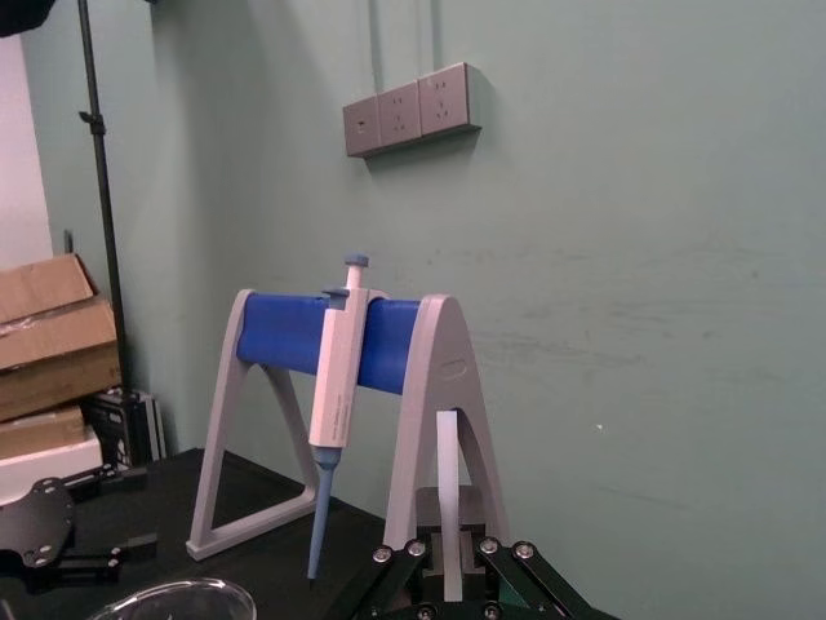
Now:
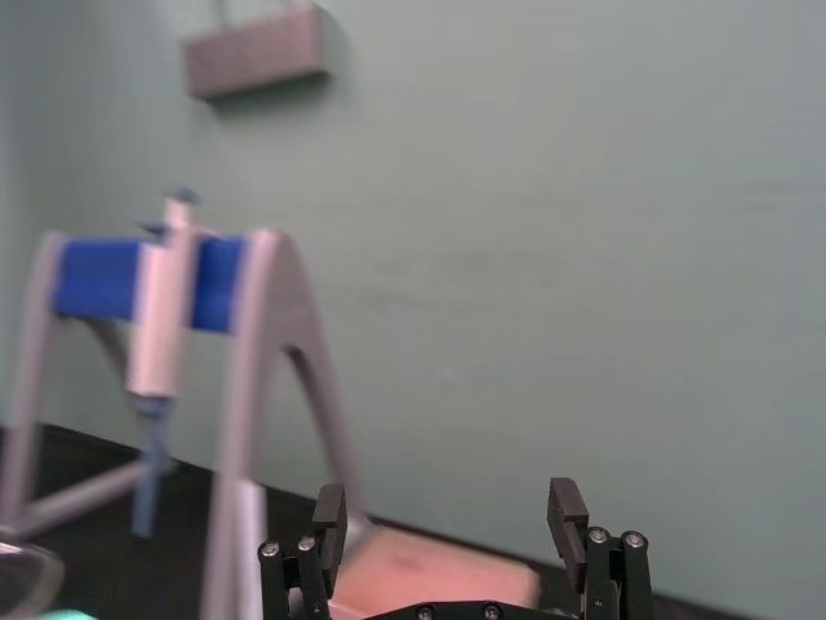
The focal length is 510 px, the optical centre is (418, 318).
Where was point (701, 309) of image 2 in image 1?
out of view
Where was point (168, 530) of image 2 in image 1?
[328, 569]
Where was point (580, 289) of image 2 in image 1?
[758, 342]
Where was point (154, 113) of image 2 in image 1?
[316, 171]
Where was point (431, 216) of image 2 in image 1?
[582, 262]
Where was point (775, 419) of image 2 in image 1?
out of view
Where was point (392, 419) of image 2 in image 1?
[538, 469]
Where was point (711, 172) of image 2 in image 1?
out of view
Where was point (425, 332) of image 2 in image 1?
[574, 381]
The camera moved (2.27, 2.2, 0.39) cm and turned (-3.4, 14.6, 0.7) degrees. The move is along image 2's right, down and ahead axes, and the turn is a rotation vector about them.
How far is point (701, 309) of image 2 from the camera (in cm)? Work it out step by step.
In image 1: out of view, so can't triangulate
Estimated depth ≈ 57.6 cm
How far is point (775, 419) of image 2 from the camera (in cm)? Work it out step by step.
In image 1: out of view, so can't triangulate
Estimated depth ≈ 56.3 cm
